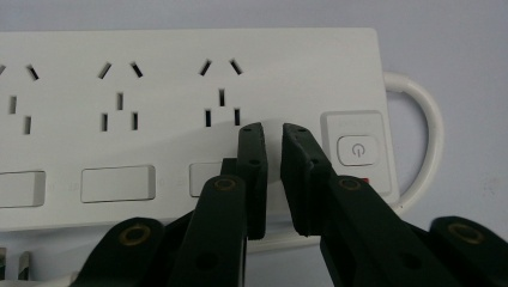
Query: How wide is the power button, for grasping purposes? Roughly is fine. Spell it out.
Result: two centimetres
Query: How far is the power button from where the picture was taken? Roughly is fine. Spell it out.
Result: eleven centimetres
